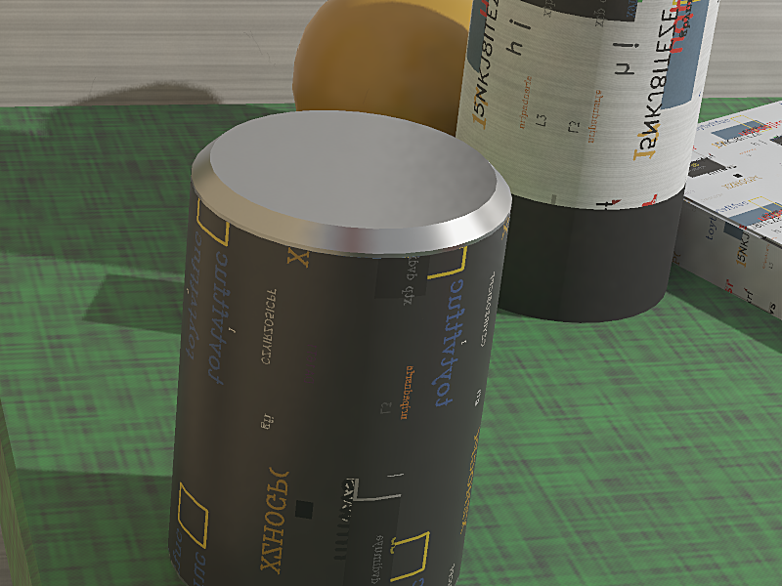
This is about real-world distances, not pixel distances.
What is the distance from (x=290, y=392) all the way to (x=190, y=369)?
0.032m

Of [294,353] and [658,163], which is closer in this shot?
[294,353]

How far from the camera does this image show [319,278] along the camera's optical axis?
0.442 meters

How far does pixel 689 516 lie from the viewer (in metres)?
0.557

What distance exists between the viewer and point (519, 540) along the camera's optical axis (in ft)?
1.764

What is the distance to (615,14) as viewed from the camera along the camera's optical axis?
0.604 m

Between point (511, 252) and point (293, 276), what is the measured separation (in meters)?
0.211

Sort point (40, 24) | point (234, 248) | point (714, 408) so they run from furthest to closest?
point (40, 24) → point (714, 408) → point (234, 248)

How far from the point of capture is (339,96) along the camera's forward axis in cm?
69.2

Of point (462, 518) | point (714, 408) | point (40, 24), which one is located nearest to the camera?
point (462, 518)

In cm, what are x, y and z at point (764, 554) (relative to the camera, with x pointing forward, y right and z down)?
(54.4, 9.9, 6.9)

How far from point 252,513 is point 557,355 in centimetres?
18.2

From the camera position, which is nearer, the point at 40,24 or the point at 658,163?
the point at 658,163

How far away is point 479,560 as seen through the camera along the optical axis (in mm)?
528

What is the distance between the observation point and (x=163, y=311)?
631 mm

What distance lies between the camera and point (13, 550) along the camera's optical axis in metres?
0.540

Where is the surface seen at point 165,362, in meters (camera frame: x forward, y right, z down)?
(0.602, -0.066, 0.021)

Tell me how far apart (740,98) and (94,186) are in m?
0.287

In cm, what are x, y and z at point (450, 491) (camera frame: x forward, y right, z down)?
(48.4, 1.4, 4.7)

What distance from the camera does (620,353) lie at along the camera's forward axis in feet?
2.088

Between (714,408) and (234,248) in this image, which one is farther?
(714,408)

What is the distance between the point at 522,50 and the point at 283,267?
198 millimetres

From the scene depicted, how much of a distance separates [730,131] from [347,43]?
151 millimetres
